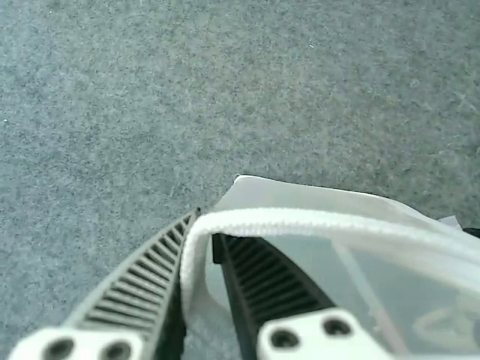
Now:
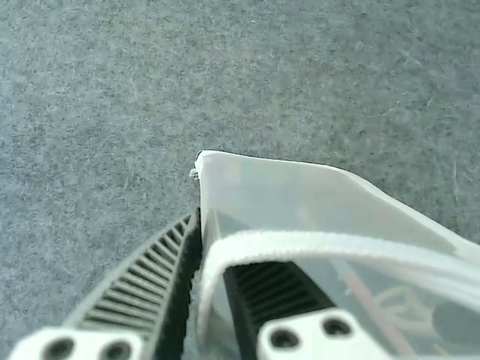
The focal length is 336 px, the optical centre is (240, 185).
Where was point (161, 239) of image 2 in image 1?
on the gripper
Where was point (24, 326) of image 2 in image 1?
[61, 317]
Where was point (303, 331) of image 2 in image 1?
on the gripper
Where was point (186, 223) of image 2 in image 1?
on the gripper
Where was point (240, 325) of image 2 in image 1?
on the gripper
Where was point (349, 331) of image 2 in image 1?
on the gripper
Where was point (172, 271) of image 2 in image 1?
on the gripper
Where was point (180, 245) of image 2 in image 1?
on the gripper
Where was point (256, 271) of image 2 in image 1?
on the gripper
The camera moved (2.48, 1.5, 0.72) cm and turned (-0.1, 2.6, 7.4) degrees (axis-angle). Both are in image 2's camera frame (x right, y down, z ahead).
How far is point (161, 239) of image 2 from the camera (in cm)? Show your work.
Same point in image 1: it moves with the camera, so can't triangulate
Depth ≈ 11.8 cm
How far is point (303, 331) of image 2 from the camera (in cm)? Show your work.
Same point in image 1: it moves with the camera, so can't triangulate
Depth ≈ 7.3 cm
